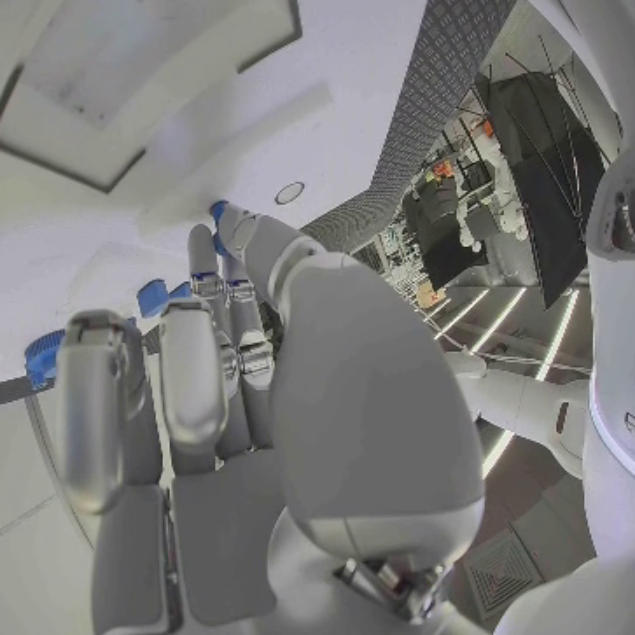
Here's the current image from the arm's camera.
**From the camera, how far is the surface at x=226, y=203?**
4.4 in

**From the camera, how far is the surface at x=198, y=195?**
3.8 in

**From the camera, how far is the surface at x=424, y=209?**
69.6 in

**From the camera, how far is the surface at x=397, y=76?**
3.4 in

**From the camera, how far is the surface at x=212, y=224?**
5.1 in

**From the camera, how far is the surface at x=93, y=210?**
2.4 in

